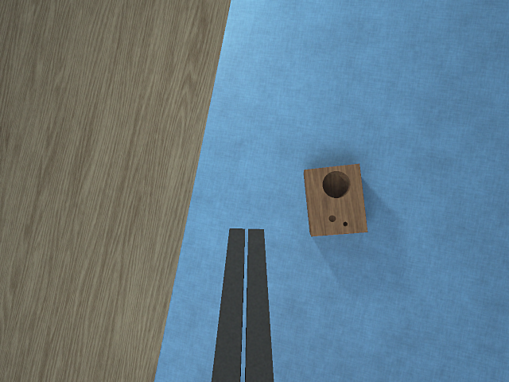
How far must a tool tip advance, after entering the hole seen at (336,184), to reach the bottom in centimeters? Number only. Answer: 3.6
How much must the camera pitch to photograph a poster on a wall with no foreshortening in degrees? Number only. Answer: 81
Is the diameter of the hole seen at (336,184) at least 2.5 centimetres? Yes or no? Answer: yes
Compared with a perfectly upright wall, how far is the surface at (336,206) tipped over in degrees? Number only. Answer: 90
